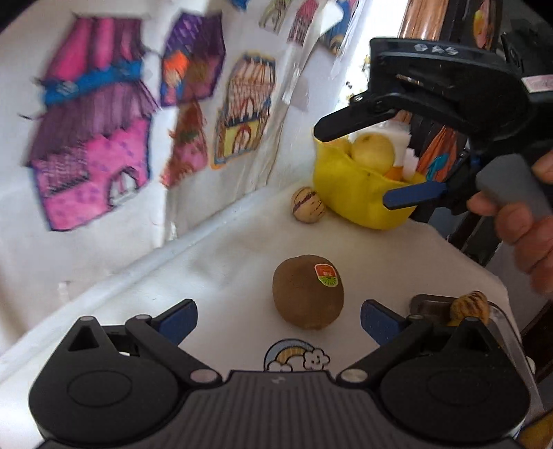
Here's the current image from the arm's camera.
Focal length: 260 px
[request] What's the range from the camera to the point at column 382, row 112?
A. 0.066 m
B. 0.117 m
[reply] B.
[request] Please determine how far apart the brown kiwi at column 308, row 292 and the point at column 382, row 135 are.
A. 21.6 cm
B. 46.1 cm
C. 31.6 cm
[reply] A.
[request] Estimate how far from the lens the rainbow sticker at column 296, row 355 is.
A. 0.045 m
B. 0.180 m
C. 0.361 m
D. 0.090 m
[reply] B.
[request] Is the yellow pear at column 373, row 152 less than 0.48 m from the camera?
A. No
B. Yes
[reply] B.
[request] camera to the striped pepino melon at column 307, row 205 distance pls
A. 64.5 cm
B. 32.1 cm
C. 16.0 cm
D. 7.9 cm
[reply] B.
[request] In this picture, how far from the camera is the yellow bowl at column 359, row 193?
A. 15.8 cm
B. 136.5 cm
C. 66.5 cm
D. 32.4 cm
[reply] D.
